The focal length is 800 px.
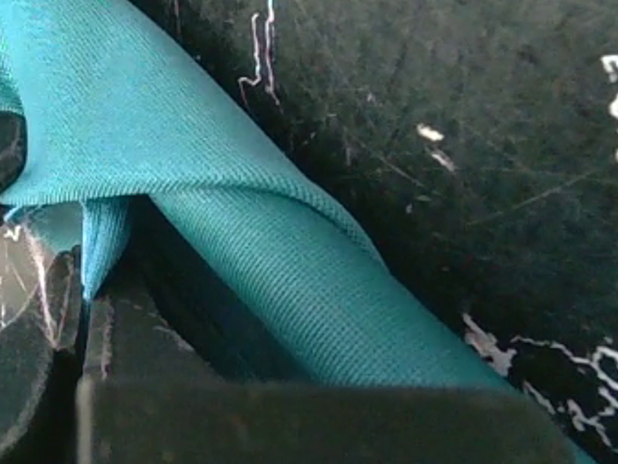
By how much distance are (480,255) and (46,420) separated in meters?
0.053

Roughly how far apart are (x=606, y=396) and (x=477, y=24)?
41mm

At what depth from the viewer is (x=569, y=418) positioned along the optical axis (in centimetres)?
9.8

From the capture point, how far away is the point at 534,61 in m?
0.084

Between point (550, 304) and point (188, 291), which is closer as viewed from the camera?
point (550, 304)

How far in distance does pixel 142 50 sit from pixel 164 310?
4.0 centimetres

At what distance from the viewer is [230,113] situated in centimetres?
11.3

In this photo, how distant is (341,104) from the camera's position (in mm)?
109

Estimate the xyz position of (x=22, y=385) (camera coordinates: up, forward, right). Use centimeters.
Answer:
(-1.6, 8.0, -3.0)

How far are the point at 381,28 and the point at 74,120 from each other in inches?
1.89

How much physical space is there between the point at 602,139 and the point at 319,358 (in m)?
0.038

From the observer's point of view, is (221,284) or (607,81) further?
(221,284)

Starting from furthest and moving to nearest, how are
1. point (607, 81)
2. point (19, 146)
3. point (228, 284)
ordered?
1. point (19, 146)
2. point (228, 284)
3. point (607, 81)

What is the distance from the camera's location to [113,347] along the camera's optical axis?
0.308 ft

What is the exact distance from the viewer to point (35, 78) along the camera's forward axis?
0.395 ft

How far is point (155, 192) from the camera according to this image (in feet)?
0.358

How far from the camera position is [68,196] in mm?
116

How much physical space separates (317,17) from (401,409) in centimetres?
7.9

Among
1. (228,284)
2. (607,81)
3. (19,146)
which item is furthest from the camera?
(19,146)

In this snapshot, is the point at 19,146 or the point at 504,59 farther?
the point at 19,146

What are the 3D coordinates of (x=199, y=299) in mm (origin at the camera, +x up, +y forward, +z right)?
(-10, 114, -16)

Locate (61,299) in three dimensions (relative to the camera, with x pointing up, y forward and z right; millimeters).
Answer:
(-10, 112, -36)

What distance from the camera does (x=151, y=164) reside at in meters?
0.108
